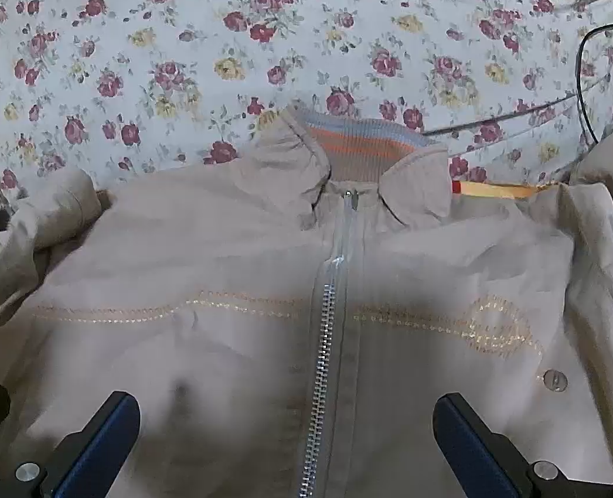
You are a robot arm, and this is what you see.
beige zip-up jacket pixel ... x=255, y=336
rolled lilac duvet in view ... No.
